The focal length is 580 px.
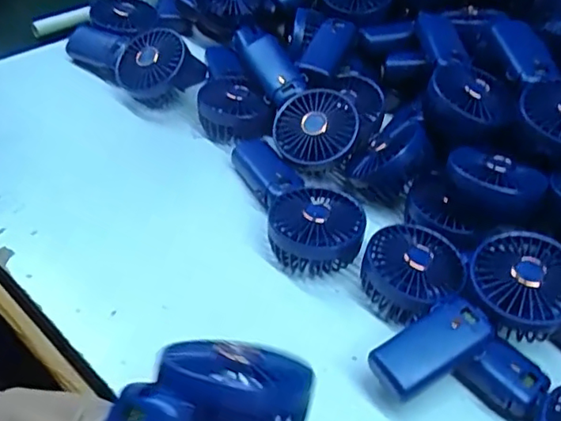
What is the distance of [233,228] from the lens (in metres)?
0.567

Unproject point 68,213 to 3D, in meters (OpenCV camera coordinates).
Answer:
(-0.206, 0.003, 0.567)

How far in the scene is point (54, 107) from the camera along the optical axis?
0.684 m

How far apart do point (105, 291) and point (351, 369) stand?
0.714 feet

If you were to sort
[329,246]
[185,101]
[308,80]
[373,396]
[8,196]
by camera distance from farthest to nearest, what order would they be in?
[185,101] > [308,80] > [8,196] > [329,246] > [373,396]

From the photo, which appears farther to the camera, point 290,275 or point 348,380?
point 290,275

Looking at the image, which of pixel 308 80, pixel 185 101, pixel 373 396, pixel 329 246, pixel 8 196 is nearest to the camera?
pixel 373 396

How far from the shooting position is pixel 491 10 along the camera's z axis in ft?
2.230

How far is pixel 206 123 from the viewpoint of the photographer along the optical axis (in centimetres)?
64.3

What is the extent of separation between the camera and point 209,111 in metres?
0.629

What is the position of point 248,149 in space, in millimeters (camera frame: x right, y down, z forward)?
(-34, -65, 615)

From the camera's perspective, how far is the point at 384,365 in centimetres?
41.6

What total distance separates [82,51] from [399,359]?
22.39 inches

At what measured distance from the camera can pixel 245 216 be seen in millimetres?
576

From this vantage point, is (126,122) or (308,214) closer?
(308,214)

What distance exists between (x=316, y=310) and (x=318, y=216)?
0.270 ft

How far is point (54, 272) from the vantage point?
50.7 cm

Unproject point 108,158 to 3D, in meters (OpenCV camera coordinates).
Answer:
(-0.186, -0.056, 0.631)

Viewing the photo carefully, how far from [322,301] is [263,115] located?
0.225 metres

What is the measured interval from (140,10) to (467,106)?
49.4 centimetres

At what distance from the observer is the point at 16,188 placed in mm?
575

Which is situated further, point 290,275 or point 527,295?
point 290,275

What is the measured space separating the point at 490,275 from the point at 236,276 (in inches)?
8.62
